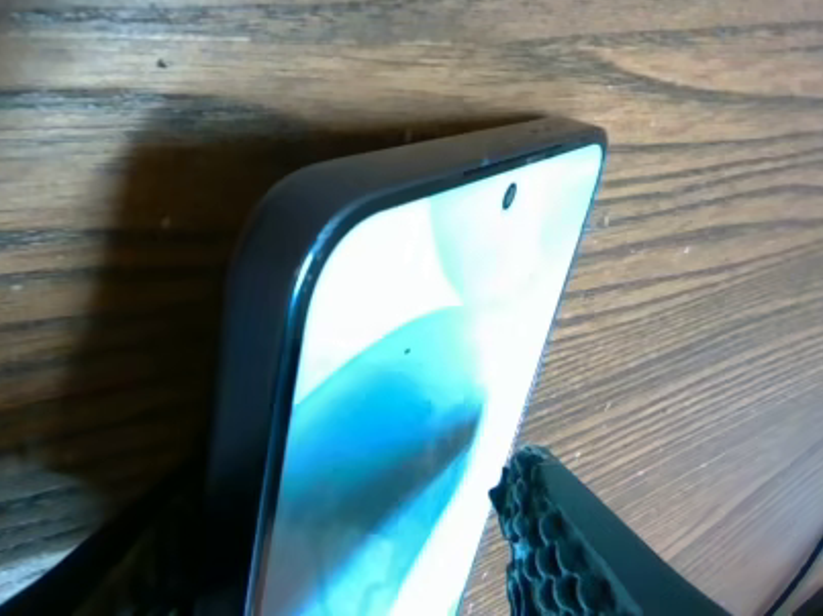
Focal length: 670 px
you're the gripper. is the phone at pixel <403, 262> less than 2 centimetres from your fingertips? nope
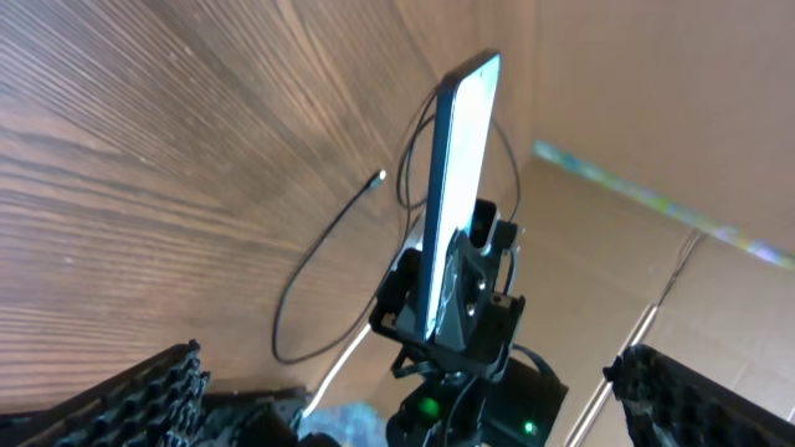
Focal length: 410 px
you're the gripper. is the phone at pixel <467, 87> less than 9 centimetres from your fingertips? nope
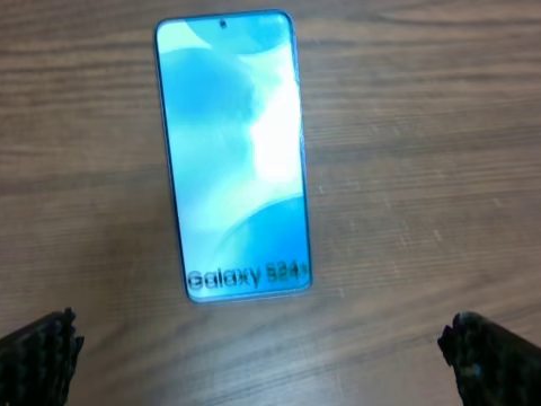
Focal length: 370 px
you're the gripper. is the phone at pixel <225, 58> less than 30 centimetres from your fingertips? yep
